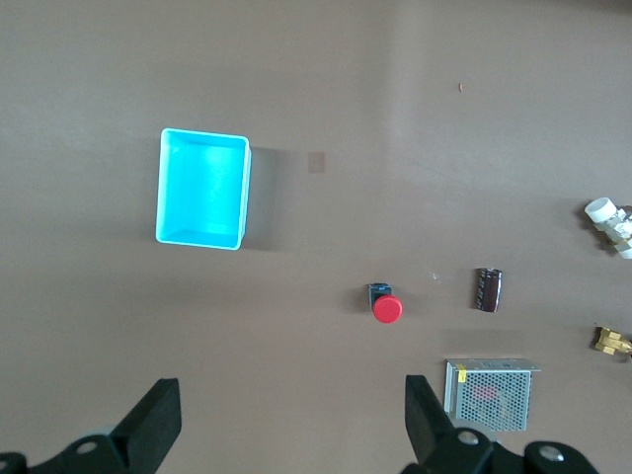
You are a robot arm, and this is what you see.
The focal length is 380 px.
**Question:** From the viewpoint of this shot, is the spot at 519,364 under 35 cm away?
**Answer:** no

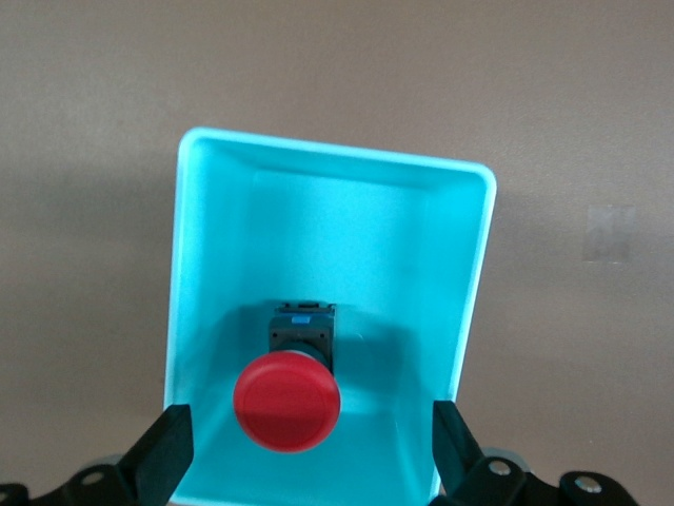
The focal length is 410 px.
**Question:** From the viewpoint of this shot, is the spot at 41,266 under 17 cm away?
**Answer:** no

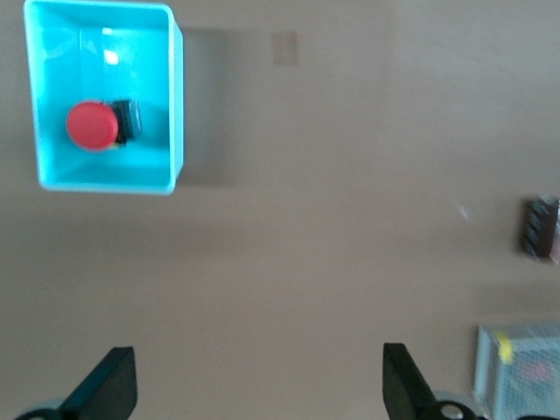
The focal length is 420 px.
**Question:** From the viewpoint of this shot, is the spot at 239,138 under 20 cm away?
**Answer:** no

